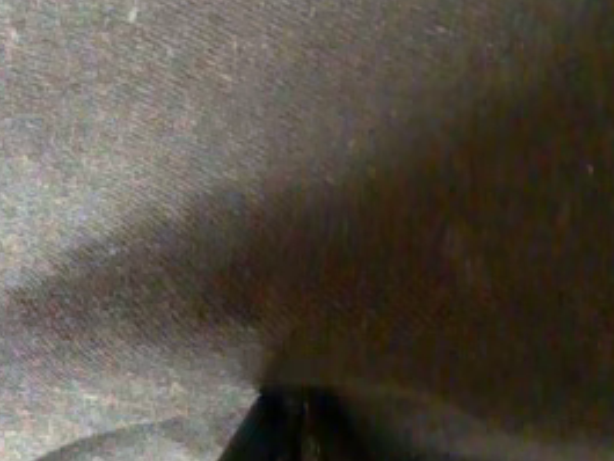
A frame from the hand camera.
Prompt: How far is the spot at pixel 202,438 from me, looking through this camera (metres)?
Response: 0.110 metres.

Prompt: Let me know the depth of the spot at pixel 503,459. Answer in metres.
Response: 0.095 metres.

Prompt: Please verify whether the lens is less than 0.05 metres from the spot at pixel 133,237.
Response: No.

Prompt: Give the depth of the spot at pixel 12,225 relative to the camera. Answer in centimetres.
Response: 9.8 centimetres.

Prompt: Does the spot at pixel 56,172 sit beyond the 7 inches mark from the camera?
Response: No.

